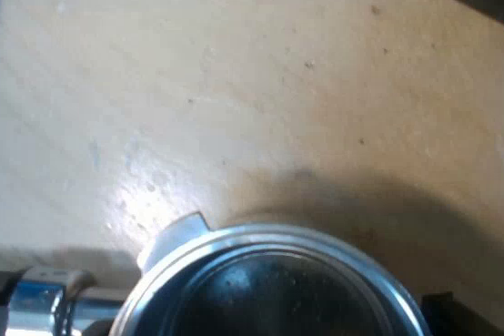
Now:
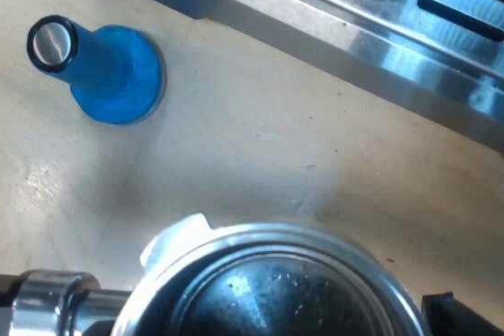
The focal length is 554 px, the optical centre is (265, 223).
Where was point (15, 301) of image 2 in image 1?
moved
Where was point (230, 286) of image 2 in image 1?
moved
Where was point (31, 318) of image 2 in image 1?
moved
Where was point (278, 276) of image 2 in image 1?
moved
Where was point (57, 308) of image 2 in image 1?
moved
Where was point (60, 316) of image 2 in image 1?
moved
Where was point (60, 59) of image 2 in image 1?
out of view
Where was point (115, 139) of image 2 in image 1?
out of view
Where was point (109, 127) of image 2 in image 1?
out of view
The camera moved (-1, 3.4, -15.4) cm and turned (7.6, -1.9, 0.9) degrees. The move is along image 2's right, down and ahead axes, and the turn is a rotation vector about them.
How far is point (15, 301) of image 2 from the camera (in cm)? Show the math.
In image 1: it moved, so can't triangulate
Estimated depth ≈ 12.1 cm
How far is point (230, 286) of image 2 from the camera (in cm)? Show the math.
In image 1: it moved, so can't triangulate
Estimated depth ≈ 10.6 cm
